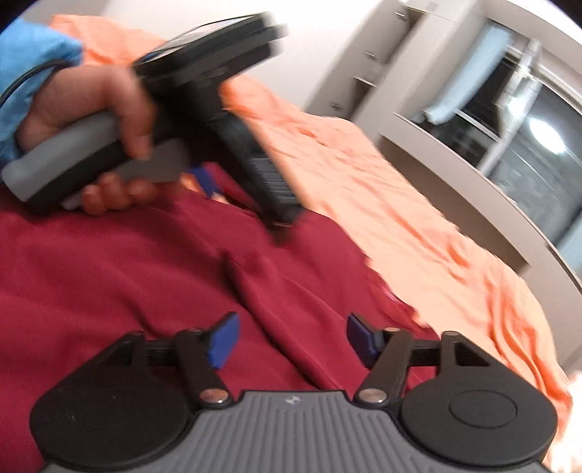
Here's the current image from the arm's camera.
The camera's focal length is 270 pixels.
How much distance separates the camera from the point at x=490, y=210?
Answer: 133 centimetres from the camera.
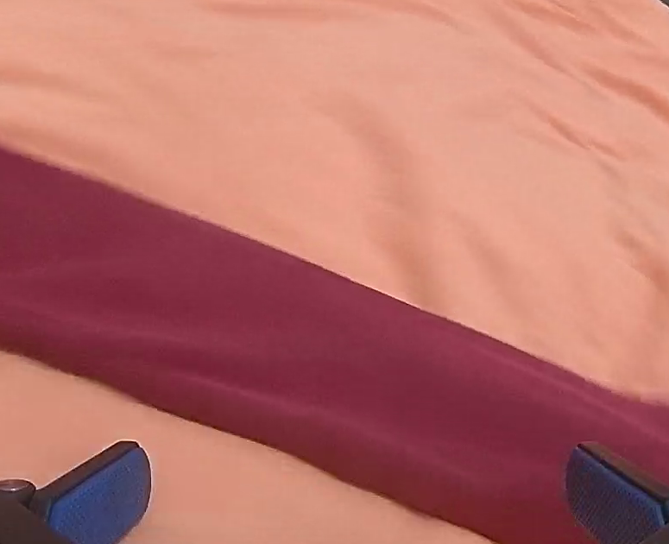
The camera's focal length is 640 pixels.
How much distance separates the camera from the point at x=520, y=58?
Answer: 71 centimetres from the camera.
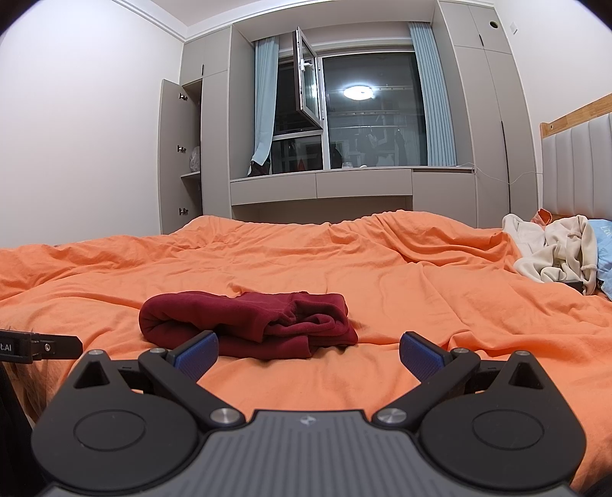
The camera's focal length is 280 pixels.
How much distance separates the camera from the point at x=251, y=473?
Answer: 4 centimetres from the camera.
